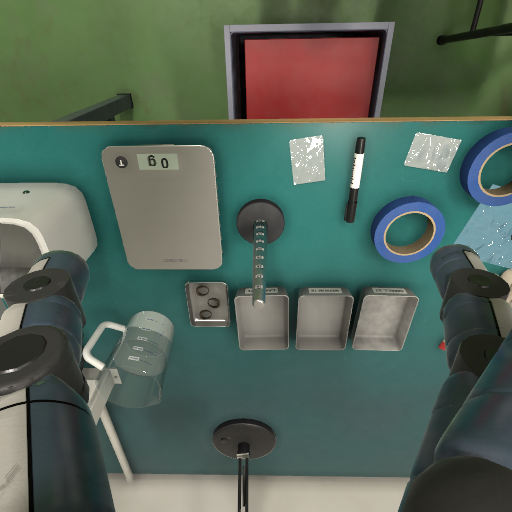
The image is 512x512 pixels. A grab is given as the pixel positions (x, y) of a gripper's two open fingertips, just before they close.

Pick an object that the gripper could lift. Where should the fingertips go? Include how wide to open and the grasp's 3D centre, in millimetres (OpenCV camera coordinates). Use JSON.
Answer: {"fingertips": [[198, 301], [205, 330]], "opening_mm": 78, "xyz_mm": [-108, 121, 700]}

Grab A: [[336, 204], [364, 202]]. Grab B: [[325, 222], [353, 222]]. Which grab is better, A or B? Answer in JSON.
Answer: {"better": "A", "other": "slips"}

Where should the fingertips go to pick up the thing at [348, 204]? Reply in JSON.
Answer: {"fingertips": [[342, 180], [365, 180]]}

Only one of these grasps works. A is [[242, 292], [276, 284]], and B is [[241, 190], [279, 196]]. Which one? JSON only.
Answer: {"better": "A", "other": "slips"}

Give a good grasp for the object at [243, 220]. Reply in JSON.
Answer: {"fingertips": [[243, 287], [274, 288]]}

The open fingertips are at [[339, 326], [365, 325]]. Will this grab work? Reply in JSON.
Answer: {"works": false, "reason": "blocked"}

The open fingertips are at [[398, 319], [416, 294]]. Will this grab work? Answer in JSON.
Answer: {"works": false, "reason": "finger_hits_object"}

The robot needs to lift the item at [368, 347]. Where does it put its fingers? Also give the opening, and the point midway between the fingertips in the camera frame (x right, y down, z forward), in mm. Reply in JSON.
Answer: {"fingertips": [[391, 315], [422, 298]], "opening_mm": 67, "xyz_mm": [291, 99, 670]}

